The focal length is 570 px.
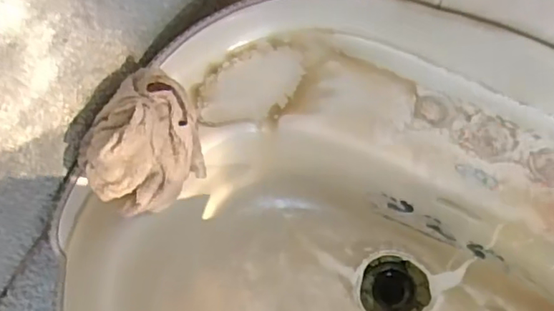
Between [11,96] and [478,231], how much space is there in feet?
1.220

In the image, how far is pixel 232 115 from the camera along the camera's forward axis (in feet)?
1.582

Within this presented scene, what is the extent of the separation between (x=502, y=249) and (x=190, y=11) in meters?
0.349

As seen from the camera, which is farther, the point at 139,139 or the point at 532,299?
the point at 532,299

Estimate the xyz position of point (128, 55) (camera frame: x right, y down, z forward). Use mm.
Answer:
(-117, -79, 457)

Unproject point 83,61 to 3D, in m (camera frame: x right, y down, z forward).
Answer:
(-0.133, -0.065, 0.398)

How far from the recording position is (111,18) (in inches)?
16.16

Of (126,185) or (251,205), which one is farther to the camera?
(251,205)

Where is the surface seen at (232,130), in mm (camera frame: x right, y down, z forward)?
(-37, -21, 480)

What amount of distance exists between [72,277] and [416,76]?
0.319 metres

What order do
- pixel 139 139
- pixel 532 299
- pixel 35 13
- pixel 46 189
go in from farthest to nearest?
pixel 532 299
pixel 46 189
pixel 139 139
pixel 35 13

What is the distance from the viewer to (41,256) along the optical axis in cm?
47.7

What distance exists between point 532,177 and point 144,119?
29.9 cm

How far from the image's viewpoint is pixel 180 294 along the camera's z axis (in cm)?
49.1

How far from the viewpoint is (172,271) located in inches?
19.24

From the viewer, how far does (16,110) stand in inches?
14.01

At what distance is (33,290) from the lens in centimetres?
49.1

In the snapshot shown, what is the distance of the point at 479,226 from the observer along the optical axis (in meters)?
0.477

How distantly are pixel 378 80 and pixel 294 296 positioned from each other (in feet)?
0.736

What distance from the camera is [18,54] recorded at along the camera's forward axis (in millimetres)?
334

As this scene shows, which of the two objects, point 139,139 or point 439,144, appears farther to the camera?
point 439,144

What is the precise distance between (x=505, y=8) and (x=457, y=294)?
0.914ft

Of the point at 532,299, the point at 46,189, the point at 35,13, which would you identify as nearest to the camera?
the point at 35,13
